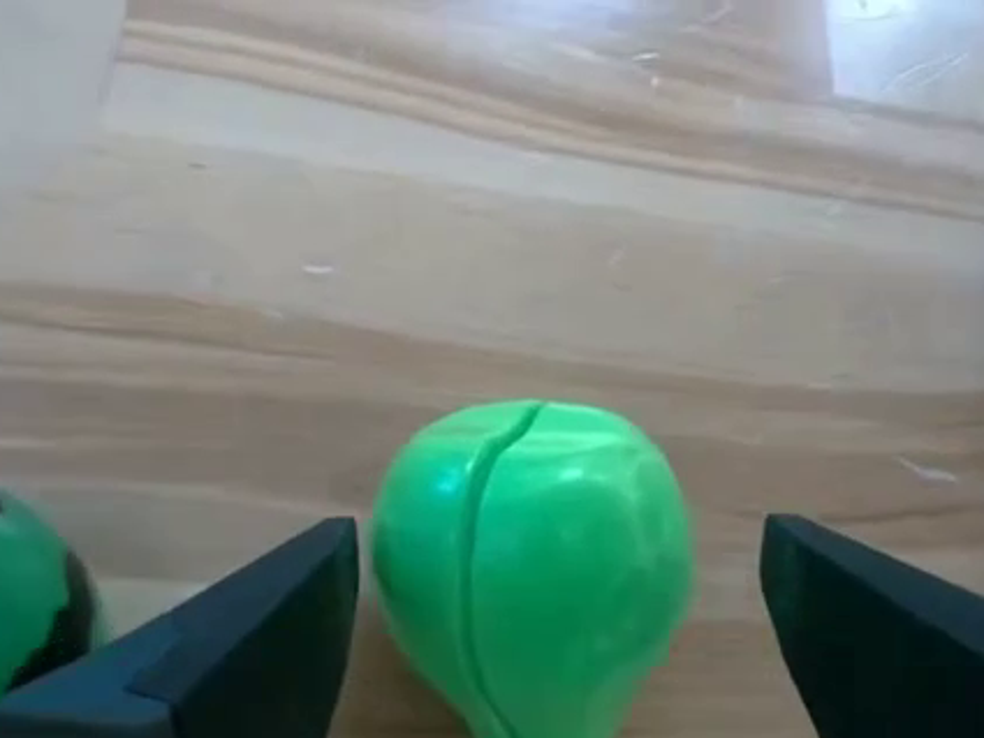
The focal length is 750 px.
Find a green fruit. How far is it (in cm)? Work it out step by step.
Pixel: (533, 521)
Edge pixels: (380, 588), (691, 588)
Size in pixels = 691 - 380 = 311 px
Actual size: about 4.6 cm
Distance = focal length * actual size / size in pixels = 750 * 4.6 / 311 = 11.1 cm
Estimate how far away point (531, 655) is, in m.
0.102
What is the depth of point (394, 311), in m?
0.155
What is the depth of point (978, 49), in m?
0.211
